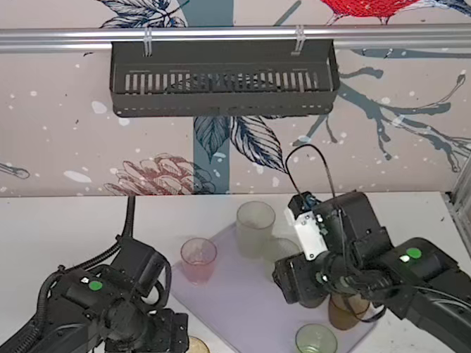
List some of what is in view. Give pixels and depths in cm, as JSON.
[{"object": "pale green tall glass", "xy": [253, 216], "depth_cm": 105.8}, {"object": "bright green glass", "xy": [315, 346], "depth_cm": 95.8}]
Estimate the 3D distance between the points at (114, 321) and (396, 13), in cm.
77.7
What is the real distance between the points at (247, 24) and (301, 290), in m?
0.54
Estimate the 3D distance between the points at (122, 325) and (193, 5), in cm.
62.8
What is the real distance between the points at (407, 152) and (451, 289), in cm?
73.8
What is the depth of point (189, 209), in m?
1.25
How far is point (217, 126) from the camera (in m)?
1.13
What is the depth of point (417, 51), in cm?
98.7
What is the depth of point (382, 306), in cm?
55.9
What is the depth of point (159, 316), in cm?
73.8
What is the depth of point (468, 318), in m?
0.50
